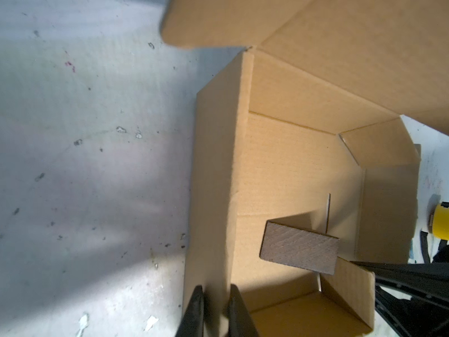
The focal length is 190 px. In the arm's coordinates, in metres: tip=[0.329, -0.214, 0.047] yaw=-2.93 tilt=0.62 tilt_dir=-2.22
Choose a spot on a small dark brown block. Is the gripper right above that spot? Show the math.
Small dark brown block: at (299, 250)
Going straight down, the gripper lands at: (212, 294)
Gap right in the picture ≈ 0.093 m
Gap up in the picture ≈ -0.007 m, after correcting for the viewing angle (in raw pixels, the point is above the landing spot)
Picture right, in the arm's axes = (cos(yaw), sin(yaw)) = (cos(-2.93), sin(-2.93)) = (-0.978, -0.210)
Picture up, in the arm's axes = (-sin(yaw), cos(yaw)) = (0.210, -0.978)
Move = gap right × picture right + gap up × picture up = 0.093 × (-0.978, -0.210) + (-0.007) × (0.210, -0.978) = (-0.092, -0.013) m
Goal = tip + move = (0.329, -0.214) + (-0.092, -0.013) = (0.237, -0.227) m
Length of the move = √((-0.092)² + (-0.013)²) = 0.093 m
Lined up (within 0.02 m)? 0.093 ≥ 0.02, so no
